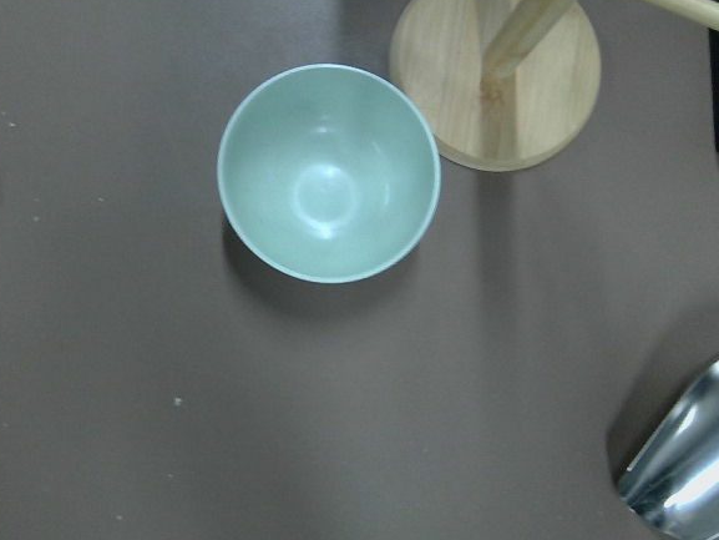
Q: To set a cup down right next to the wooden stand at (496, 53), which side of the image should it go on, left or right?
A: Right
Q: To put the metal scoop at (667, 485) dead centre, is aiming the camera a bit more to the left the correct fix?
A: No
